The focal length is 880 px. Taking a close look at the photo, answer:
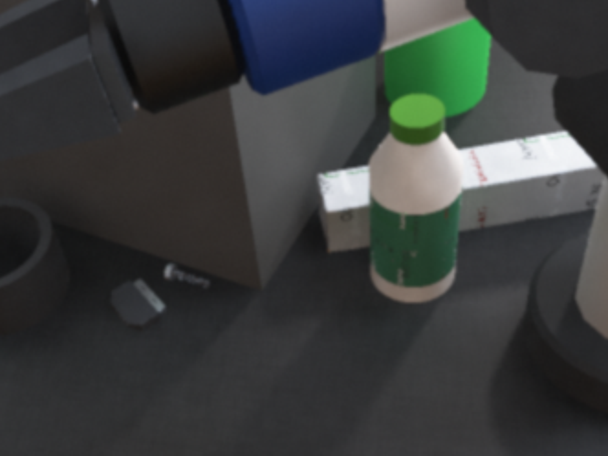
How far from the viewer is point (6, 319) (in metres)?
0.59

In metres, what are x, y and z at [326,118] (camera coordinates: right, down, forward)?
(0.014, -0.077, 0.634)

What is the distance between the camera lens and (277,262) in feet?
2.04

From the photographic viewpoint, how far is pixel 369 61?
68.1 centimetres

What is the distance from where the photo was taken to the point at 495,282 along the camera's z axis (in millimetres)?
602

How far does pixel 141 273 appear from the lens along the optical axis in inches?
24.77

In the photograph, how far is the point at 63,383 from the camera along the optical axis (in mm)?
565

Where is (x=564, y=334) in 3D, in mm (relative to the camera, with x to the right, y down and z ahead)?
(146, 61, 527)

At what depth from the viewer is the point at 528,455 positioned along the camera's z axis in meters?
0.51

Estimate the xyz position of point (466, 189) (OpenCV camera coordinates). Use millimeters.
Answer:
(105, -25, 608)

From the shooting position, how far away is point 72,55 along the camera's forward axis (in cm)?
26.0

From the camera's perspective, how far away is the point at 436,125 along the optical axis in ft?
1.67
